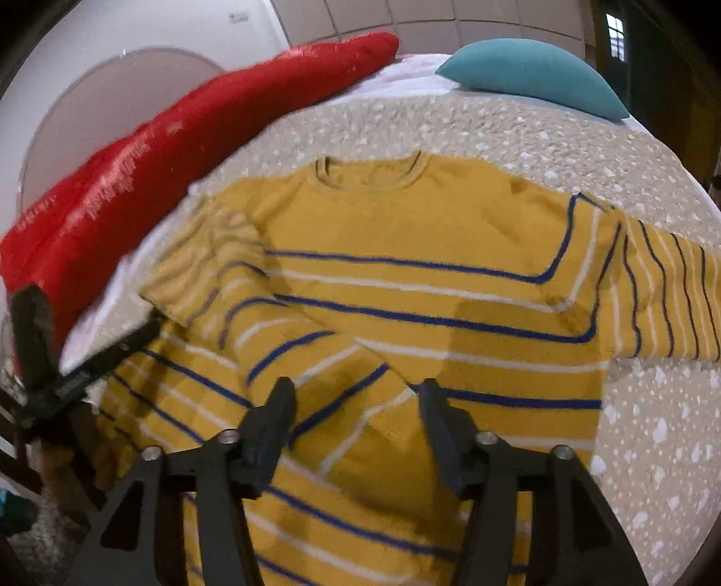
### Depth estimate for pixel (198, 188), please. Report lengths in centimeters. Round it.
The depth is 38 centimeters.

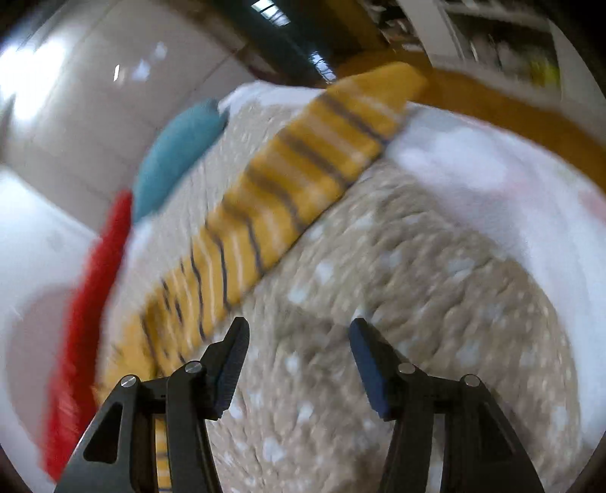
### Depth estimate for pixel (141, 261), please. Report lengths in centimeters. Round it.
The depth is 40 centimeters.

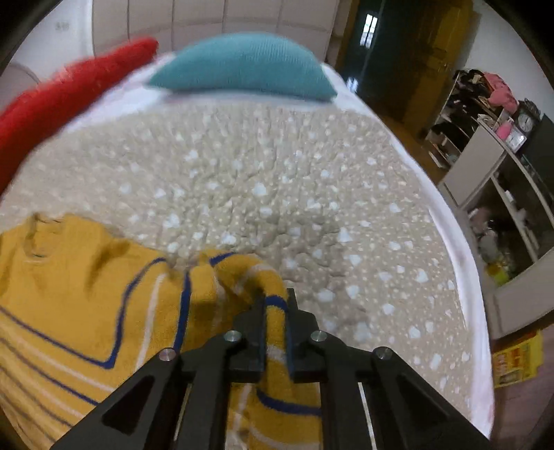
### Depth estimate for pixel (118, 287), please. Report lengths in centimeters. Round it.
The depth is 14 centimeters.

